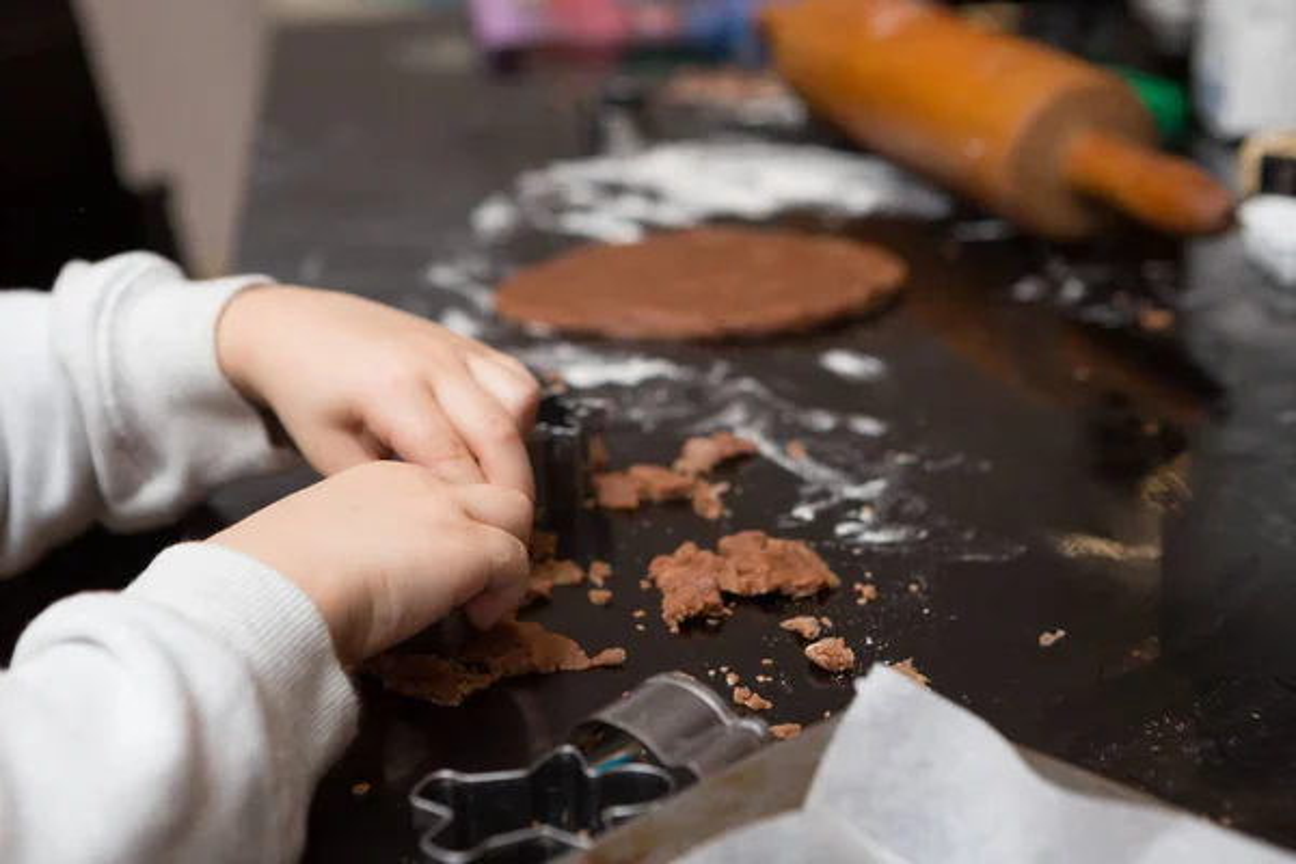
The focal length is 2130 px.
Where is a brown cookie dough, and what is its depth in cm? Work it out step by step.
Location: (703, 284)
Edges: (495, 297), (901, 275)
Size in the image = √((901 − 495)² + (297 − 275)²) = 407 px
Actual size ≈ 16.0 cm
Distance = focal length × actual size ÷ size in the image = 2130 × 16.0 ÷ 407 = 83.7 cm
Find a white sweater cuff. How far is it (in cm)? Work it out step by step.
Location: (156, 385)
Edges: (113, 258), (195, 502)
Size in the image = √((195 − 113)² + (502 − 258)²) = 257 px
Actual size ≈ 8.4 cm
Distance = focal length × actual size ÷ size in the image = 2130 × 8.4 ÷ 257 = 69.6 cm
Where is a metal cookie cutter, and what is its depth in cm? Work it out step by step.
Location: (670, 729)
Edges: (577, 729), (767, 731)
Size in the image = √((767 − 577)² + (731 − 729)²) = 190 px
Actual size ≈ 4.9 cm
Distance = focal length × actual size ÷ size in the image = 2130 × 4.9 ÷ 190 = 54.9 cm
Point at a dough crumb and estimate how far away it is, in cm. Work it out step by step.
Location: (487, 662)
Edges: (363, 670), (623, 649)
Size in the image = √((623 − 363)² + (670 − 649)²) = 261 px
Actual size ≈ 7.3 cm
Distance = focal length × actual size ÷ size in the image = 2130 × 7.3 ÷ 261 = 59.6 cm
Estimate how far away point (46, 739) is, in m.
0.53
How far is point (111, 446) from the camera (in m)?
0.70
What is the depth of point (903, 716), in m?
0.52
